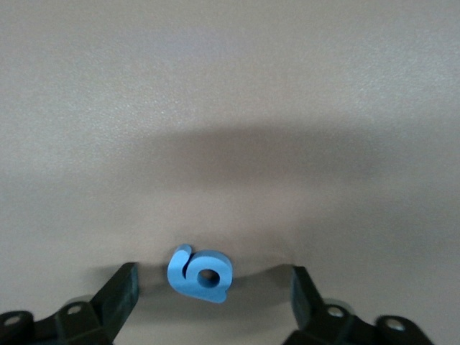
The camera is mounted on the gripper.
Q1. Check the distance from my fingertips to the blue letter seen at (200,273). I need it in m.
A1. 0.021

